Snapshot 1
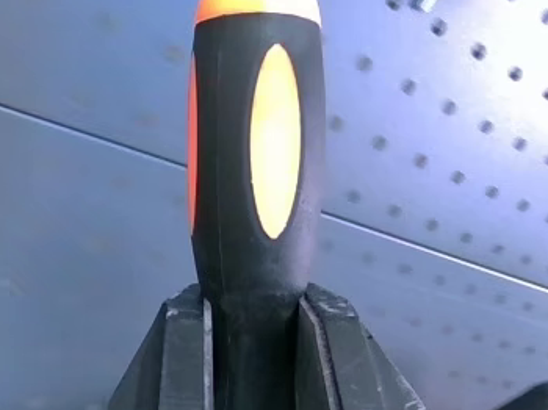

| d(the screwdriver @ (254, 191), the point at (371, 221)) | 0.18 meters |
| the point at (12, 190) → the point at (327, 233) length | 0.14 meters |
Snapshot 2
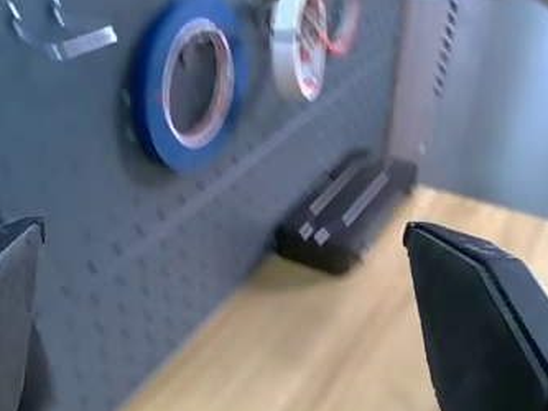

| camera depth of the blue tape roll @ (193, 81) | 0.45 meters |
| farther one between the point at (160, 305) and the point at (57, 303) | the point at (160, 305) |
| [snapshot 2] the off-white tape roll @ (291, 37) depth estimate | 0.46 meters |
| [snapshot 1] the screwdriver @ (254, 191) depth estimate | 0.11 meters |
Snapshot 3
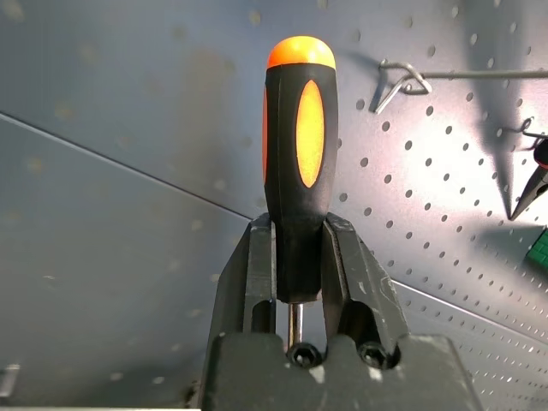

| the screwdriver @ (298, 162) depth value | 0.11 meters |
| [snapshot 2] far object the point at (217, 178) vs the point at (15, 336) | the point at (217, 178) |
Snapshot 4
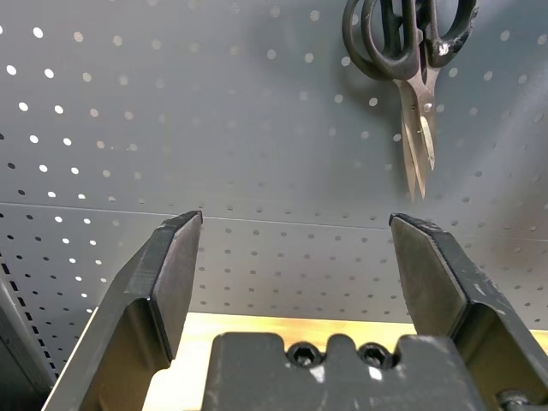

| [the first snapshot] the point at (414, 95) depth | 0.27 meters |
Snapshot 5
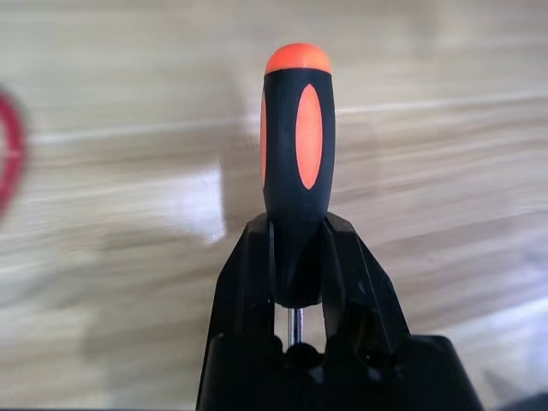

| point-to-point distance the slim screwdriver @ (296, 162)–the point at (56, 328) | 0.14 meters |
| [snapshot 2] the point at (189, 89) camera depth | 0.44 meters |
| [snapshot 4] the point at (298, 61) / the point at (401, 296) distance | 0.25 meters |
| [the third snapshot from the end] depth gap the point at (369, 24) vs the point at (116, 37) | 0.04 meters |
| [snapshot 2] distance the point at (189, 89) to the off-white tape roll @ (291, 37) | 0.08 meters |
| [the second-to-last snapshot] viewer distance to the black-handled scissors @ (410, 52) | 0.18 meters |
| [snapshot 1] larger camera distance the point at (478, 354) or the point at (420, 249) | the point at (478, 354) |
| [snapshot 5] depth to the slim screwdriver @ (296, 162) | 0.11 meters |
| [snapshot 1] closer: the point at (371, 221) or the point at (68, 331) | the point at (68, 331) |
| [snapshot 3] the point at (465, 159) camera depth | 0.25 meters |
